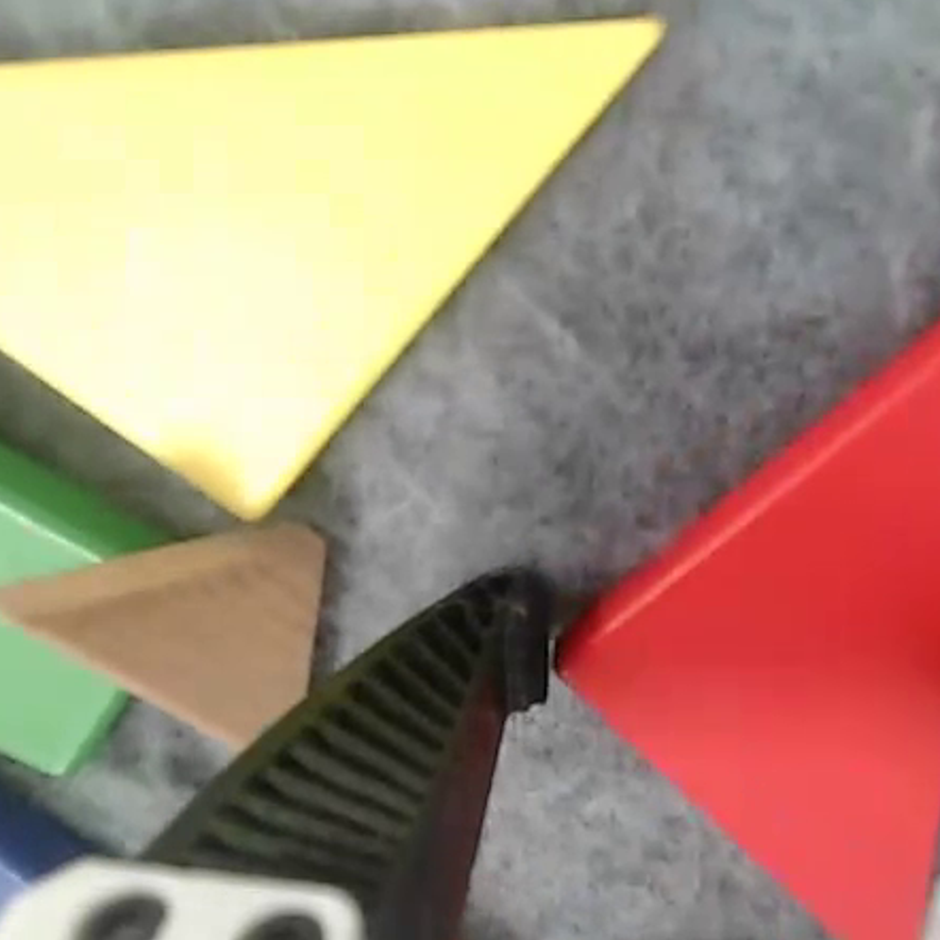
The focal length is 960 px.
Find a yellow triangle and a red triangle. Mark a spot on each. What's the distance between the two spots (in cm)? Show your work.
Yellow triangle: at (243, 220), depth ~ 9.9 cm
Red triangle: at (836, 562), depth ~ 11.0 cm
Offset in the image plane ~ 7.3 cm
Depth offset = 11.0 - 9.9 = 1.1 cm
Straight-line distance = sqrt(offset in the image plane**2 + depth offset**2) = sqrt(7.3**2 + 1.1**2) = 7.4 cm
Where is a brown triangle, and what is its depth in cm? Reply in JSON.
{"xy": [200, 611], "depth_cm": 10.4}
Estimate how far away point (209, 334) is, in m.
0.103
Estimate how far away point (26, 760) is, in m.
0.120
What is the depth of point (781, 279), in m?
0.110
